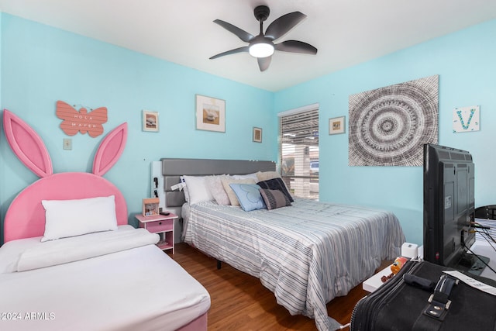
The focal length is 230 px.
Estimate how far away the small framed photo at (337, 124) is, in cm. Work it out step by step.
Edge pixels: (337, 117), (337, 134)
Actual size ≈ 28.0 cm
Size in the image = 134 − 117 = 17 px
Depth = focal length × actual size ÷ size in the image = 230 × 28.0 ÷ 17 = 378.8 cm
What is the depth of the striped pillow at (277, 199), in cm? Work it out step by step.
Edge pixels: (260, 188), (291, 205)
Actual size ≈ 42.3 cm
Size in the image = √((291 − 260)² + (205 − 188)²) = 35 px
Depth = focal length × actual size ÷ size in the image = 230 × 42.3 ÷ 35 = 278.0 cm
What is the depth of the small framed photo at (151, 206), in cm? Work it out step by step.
Edge pixels: (150, 197), (150, 216)
Actual size ≈ 23.4 cm
Size in the image = 216 − 197 = 19 px
Depth = focal length × actual size ÷ size in the image = 230 × 23.4 ÷ 19 = 283.3 cm
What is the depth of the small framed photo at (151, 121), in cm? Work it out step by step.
Edge pixels: (150, 111), (150, 132)
Actual size ≈ 28.9 cm
Size in the image = 132 − 111 = 21 px
Depth = focal length × actual size ÷ size in the image = 230 × 28.9 ÷ 21 = 316.5 cm
